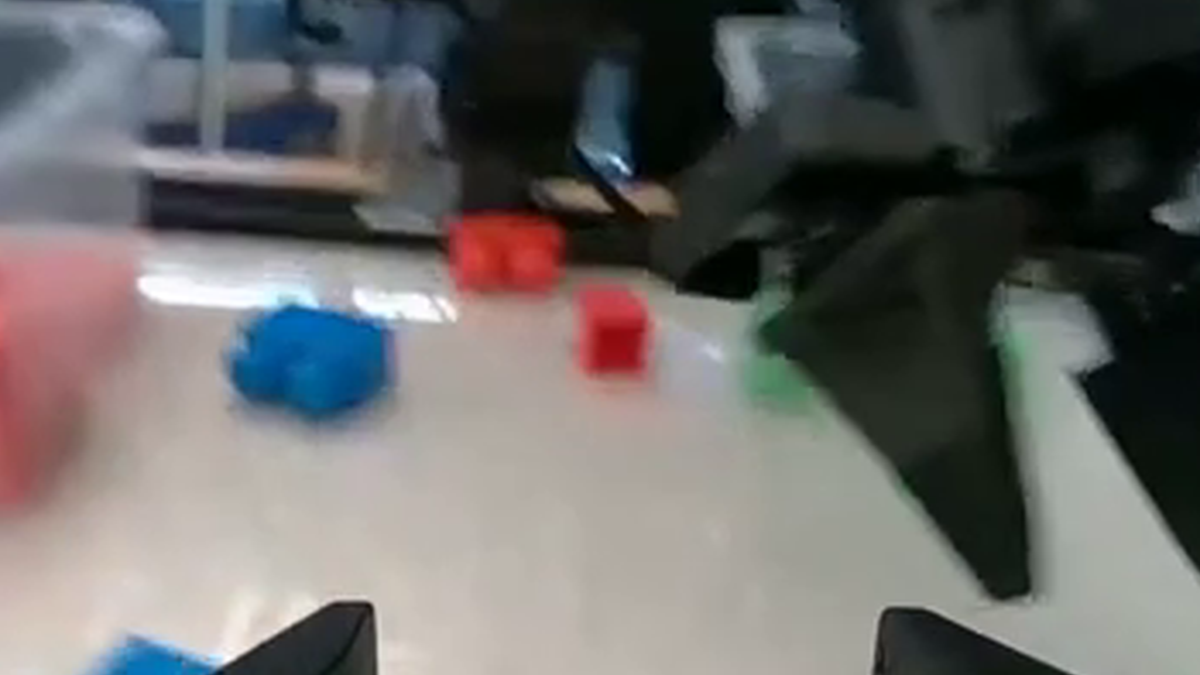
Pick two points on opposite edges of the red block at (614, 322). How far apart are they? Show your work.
Real size ≈ 4.4 cm
Endpoints: (612, 288), (617, 370)
Apparent size = √((617 − 612)² + (370 − 288)²) = 82 px
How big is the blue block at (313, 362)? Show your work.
Real size ≈ 7.2 cm
Endpoints: (239, 344), (388, 382)
Apparent size = √((388 − 239)² + (382 − 344)²) = 154 px
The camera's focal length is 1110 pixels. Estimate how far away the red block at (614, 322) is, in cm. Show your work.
Depth = focal length × real size / apparent size = 1110 × 4.4 / 82 = 59.6 cm
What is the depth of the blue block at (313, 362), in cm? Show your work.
Depth = focal length × real size / apparent size = 1110 × 7.2 / 154 = 51.9 cm
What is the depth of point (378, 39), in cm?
103.7
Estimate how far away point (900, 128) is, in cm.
21.8
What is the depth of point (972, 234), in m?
0.22
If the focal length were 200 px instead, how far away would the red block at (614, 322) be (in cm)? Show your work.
Depth = focal length × real size / apparent size = 200 × 4.4 / 82 = 10.7 cm
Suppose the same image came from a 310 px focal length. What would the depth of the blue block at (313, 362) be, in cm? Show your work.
Depth = focal length × real size / apparent size = 310 × 7.2 / 154 = 14.5 cm
